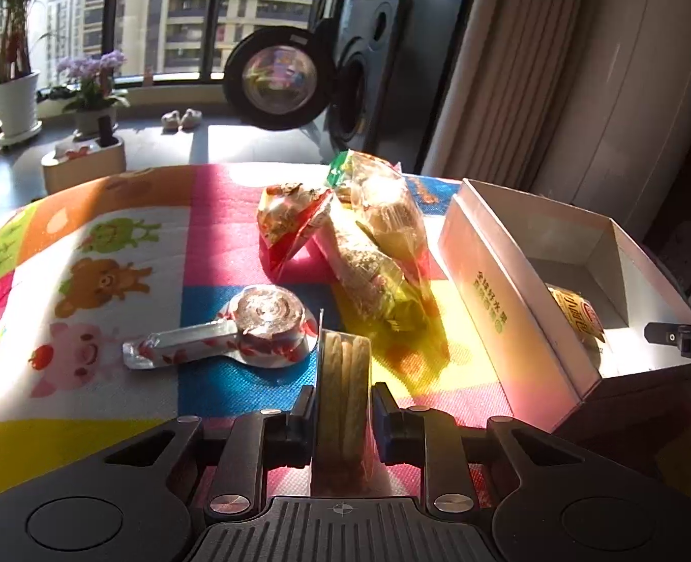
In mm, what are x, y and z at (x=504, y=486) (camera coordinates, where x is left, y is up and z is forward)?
(-36, -45, 70)

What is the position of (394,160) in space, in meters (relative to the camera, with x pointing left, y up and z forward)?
(-0.149, 0.365, 1.104)

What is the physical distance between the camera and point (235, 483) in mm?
64

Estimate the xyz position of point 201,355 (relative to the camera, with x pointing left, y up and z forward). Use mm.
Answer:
(81, -41, 198)

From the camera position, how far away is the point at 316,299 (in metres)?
0.253

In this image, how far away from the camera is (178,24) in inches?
74.13

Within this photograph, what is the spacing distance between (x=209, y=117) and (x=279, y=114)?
75.9 centimetres

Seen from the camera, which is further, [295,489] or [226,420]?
[226,420]

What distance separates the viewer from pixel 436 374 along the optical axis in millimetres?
223

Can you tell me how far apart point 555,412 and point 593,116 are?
2.731 ft

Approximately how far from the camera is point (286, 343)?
8.25 inches

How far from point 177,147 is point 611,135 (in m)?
1.841

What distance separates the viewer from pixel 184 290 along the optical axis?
0.766ft

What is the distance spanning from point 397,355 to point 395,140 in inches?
38.76

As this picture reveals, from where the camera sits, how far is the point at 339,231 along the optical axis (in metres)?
0.260

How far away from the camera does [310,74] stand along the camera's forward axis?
1538mm

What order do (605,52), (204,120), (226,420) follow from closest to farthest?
(226,420) < (605,52) < (204,120)

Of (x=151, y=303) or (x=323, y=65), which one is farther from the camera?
(x=323, y=65)

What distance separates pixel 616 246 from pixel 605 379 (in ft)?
0.846

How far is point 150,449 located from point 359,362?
77mm

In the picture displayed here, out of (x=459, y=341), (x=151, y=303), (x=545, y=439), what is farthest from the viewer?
(x=459, y=341)

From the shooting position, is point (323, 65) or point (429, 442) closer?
point (429, 442)

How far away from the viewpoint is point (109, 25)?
164.1 centimetres
